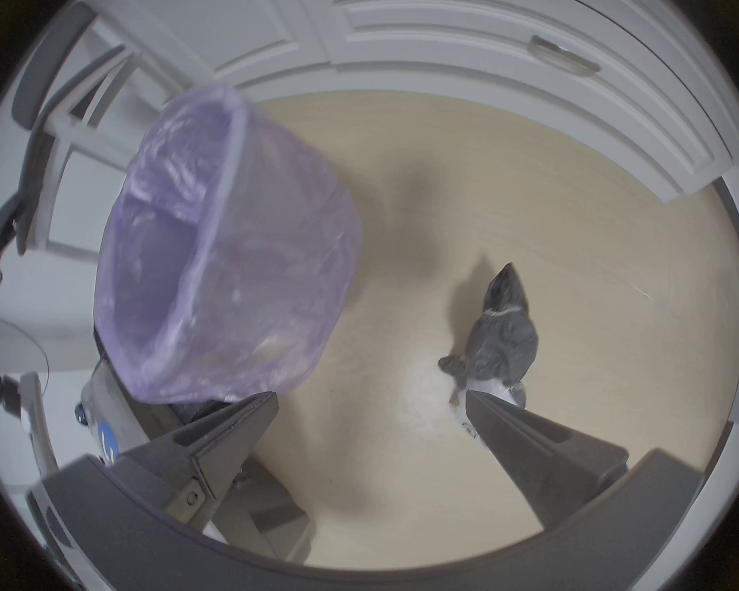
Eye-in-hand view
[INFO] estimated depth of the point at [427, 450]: 258 millimetres
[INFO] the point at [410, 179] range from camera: 300 millimetres
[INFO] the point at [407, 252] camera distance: 292 millimetres
